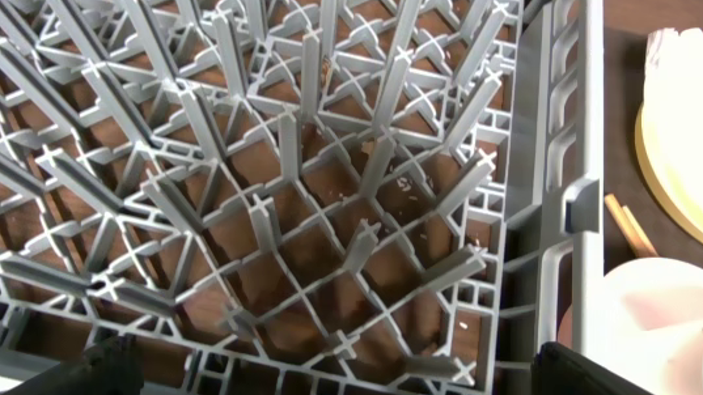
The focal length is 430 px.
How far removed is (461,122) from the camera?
28.5 centimetres

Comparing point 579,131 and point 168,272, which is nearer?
point 579,131

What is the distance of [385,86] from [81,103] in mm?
224

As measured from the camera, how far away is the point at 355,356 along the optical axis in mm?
245

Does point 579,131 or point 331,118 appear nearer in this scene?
point 579,131

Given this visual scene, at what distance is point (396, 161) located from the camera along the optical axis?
0.311 m

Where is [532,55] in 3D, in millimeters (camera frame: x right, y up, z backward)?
(134, 106, -324)

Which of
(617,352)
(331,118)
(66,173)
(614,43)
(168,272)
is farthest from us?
(614,43)

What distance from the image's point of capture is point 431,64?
34.6 cm

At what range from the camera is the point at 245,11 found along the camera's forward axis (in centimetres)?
33.2

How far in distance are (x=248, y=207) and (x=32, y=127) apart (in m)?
0.173

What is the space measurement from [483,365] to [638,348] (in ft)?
0.274

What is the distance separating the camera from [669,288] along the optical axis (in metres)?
0.254

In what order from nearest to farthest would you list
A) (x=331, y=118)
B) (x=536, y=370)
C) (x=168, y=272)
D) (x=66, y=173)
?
(x=536, y=370) → (x=66, y=173) → (x=168, y=272) → (x=331, y=118)

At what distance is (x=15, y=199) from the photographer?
10.69 inches

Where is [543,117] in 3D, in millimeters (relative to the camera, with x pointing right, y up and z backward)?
(126, 53, -285)

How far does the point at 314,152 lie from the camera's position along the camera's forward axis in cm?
31.1

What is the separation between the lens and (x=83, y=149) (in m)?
0.282

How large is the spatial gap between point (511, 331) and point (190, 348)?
20.1cm

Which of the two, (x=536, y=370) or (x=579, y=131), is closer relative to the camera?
(x=536, y=370)

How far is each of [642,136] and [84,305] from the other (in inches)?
15.91

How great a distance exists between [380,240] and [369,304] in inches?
1.75

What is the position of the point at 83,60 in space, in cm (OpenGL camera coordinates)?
(-19.9, 10.1, -30.8)
